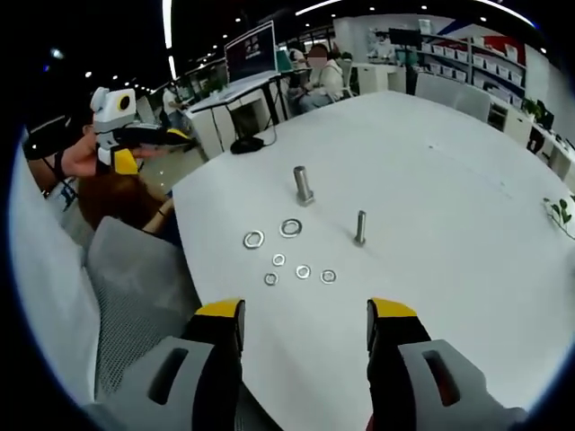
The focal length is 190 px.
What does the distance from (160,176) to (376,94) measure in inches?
132.34

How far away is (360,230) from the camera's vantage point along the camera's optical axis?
225 mm

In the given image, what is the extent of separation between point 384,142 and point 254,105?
7.322 feet

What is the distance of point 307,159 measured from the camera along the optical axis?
1.389 ft

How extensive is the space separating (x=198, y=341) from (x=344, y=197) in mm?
300

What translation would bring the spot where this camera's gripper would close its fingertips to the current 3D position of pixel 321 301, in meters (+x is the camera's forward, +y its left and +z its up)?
(0.086, -0.028, -0.037)

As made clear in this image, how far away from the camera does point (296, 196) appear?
34.5cm

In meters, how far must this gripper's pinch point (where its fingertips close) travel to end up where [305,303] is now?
0.098

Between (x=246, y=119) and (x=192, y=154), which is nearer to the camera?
(x=246, y=119)

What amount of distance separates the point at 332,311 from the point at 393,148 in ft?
1.271

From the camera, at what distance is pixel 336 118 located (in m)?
0.577

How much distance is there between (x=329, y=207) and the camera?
0.309 metres

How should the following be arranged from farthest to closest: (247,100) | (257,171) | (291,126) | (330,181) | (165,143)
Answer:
(247,100)
(291,126)
(257,171)
(330,181)
(165,143)

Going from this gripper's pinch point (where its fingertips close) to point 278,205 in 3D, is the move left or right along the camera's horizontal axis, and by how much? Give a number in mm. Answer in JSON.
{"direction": "left", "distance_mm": 31}

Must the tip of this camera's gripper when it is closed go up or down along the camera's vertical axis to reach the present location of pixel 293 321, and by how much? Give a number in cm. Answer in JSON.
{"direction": "down", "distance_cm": 5.9}

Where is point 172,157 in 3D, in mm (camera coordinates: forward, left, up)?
(3178, 2493, 1248)

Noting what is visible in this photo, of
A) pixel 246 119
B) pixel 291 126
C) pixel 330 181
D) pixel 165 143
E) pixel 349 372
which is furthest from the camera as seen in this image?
pixel 246 119

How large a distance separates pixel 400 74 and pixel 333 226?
142.36 inches

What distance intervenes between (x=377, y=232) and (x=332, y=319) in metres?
0.138

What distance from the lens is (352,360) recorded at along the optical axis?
0.509 feet

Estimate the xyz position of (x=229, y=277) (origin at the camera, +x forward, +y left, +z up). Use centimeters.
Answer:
(26.0, 9.5, -8.6)

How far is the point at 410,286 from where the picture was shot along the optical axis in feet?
0.632

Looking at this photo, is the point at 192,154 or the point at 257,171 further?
the point at 192,154

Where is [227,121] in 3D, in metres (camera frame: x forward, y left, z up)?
(1.823, 0.733, 1.071)

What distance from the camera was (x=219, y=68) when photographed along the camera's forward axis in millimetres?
3193

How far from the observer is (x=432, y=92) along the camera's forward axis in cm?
63.7

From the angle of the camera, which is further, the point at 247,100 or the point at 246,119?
the point at 246,119
